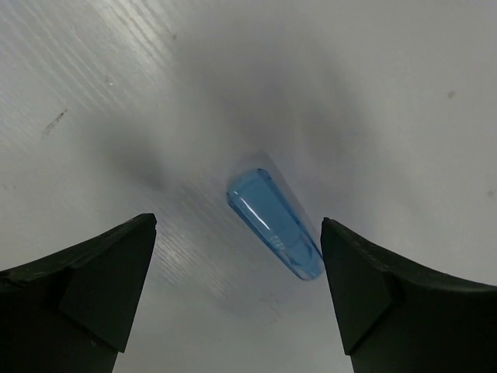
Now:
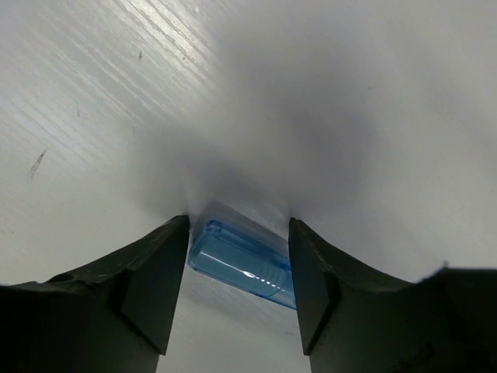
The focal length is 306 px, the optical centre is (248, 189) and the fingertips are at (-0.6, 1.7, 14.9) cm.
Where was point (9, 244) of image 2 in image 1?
[9, 198]
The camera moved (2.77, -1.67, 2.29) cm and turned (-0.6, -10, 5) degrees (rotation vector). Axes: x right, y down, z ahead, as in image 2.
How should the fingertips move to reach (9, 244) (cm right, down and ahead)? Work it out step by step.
In image 1: (9, 198)
Lens distortion: small
With the camera's turn undone = (9, 198) rotated by (0.6, 10, -5) degrees = (87, 210)
Shift in x = 87 - 9 = 78 px
Pixels from centre = 87 - 248 = -161 px
Depth = (focal length × move right - pixels from centre × move ahead) / shift = (306 × 2.77 - (-161) × 2.29) / 78 = (847.62 - (-368.69)) / 78 = 1216.31 / 78 = 15.6 cm
Right of the camera ≈ -12.4 cm
Down from the camera ≈ 2.8 cm
Offset = (right, down, depth) - fingertips = (-12.4, 2.8, 15.6) - (-0.6, 1.7, 14.9) = (-11.8, 1.1, 0.7) cm
Would the fingertips close on that exact spot? no
